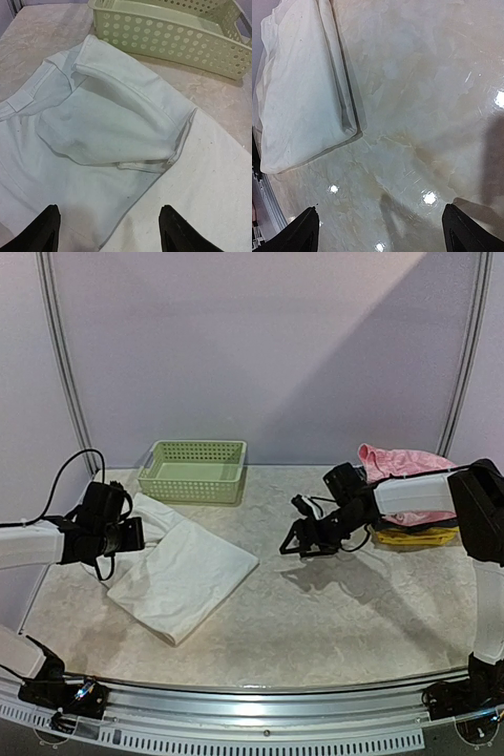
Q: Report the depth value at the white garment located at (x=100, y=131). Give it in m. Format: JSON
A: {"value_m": 0.190}
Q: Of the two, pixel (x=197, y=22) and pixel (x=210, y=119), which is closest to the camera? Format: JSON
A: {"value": "pixel (x=210, y=119)"}
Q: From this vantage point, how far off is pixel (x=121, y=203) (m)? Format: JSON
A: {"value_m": 0.182}
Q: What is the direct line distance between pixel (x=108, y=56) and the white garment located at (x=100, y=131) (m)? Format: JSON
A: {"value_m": 0.112}
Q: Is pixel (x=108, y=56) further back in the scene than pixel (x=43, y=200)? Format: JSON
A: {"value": true}
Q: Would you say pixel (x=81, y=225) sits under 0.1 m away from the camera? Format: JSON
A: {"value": false}
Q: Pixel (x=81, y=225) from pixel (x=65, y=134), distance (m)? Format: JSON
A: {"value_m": 0.099}
